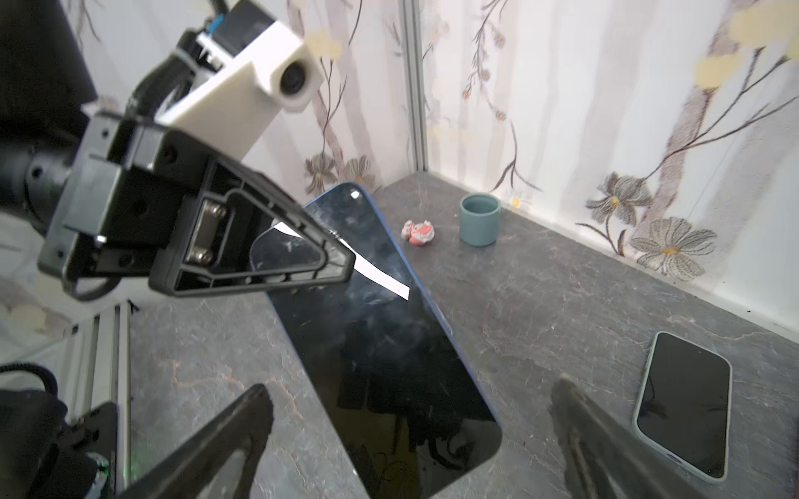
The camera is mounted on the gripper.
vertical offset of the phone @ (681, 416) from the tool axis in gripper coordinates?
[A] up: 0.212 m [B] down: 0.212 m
B
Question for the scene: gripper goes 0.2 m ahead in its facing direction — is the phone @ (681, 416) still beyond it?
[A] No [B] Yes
A
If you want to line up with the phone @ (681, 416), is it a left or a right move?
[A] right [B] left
A
